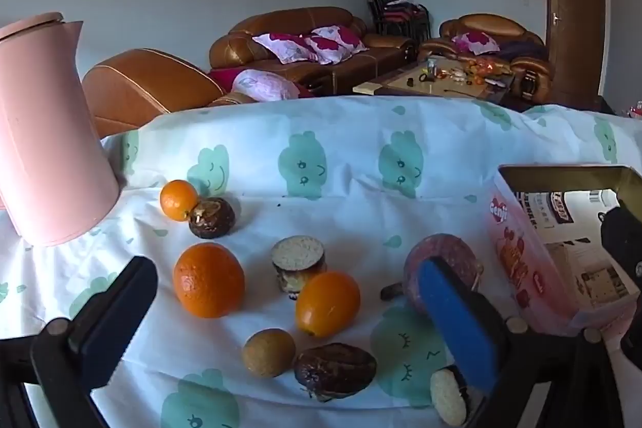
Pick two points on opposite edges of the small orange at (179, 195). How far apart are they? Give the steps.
Physical span ~ 3.6 cm
Edges: (166, 216), (188, 182)
Span in the image = sqrt((188 - 166)**2 + (216 - 182)**2) = 40 px
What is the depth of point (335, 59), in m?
2.507
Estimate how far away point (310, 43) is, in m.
2.505
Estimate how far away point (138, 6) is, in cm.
191.8
